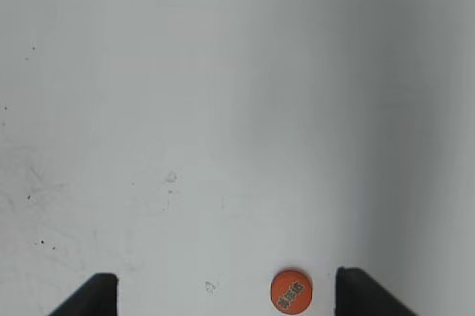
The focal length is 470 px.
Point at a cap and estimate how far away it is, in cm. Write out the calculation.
Position in the image: (290, 289)
Opposite edges: (291, 268), (291, 314)
Apparent size = 314 - 268 = 46 px
Physical size ≈ 3.2 cm
Distance from the camera = focal length · physical size / apparent size = 470 · 3.2 / 46 = 32.7 cm
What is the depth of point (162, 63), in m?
0.330
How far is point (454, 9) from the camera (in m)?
0.297
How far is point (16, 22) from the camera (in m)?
0.340
